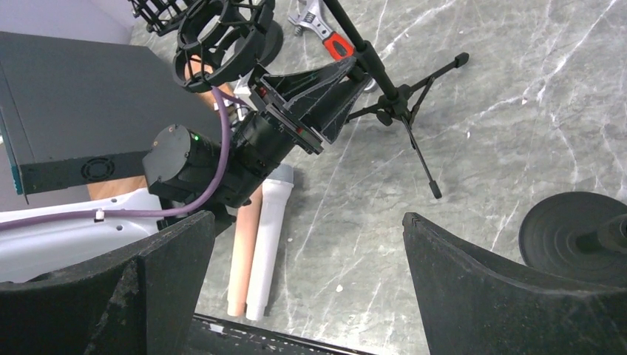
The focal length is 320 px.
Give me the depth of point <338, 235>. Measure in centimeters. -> Approximately 45.7 centimeters.
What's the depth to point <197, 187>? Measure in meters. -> The depth is 0.319 meters.
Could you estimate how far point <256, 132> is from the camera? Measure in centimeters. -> Approximately 33.7 centimeters.
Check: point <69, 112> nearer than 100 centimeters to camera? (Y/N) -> Y
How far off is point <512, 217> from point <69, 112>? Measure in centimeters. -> Roughly 59.6 centimeters in a straight line.
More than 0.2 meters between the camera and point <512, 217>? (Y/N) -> Y
